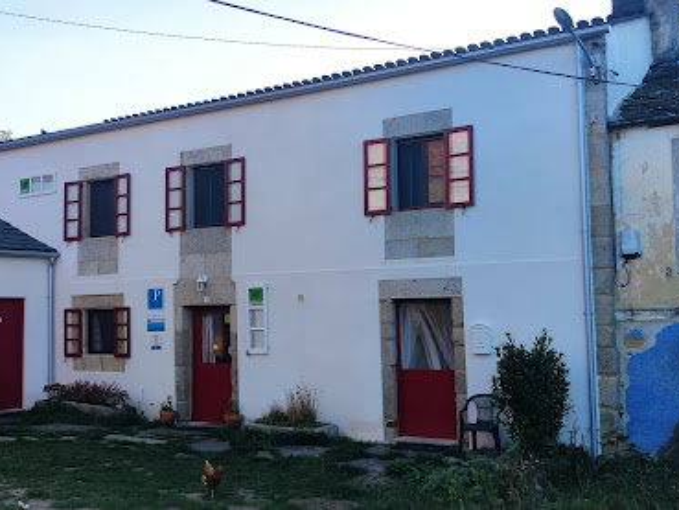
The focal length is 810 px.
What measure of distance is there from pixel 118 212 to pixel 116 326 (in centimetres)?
195

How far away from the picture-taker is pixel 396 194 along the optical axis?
11130 mm

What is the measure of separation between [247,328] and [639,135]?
20.3ft

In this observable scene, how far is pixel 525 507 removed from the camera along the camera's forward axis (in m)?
6.67

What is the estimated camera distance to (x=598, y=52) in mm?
9615

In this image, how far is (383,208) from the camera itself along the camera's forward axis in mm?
11029

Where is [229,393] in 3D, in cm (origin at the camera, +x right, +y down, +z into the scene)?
(-173, 216, 1262)

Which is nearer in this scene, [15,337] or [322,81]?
[322,81]

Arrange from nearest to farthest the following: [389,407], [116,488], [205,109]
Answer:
[116,488]
[389,407]
[205,109]

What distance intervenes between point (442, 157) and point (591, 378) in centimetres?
348

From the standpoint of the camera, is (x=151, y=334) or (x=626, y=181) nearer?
(x=626, y=181)

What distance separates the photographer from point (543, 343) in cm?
959

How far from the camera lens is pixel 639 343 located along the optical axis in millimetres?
9246

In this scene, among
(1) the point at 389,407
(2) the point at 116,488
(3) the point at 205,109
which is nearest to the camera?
(2) the point at 116,488

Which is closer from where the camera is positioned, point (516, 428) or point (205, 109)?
point (516, 428)

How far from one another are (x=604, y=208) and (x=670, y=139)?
107 centimetres

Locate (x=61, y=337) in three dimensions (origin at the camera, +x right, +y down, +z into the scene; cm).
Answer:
(-499, 149, 1449)

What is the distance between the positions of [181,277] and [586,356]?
6.54m

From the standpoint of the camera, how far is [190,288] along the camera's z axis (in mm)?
12860

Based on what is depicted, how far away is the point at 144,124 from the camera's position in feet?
44.6

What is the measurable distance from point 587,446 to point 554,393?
2.81ft

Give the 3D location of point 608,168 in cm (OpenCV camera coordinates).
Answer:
(317, -102, 949)

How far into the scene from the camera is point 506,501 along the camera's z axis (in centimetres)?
697
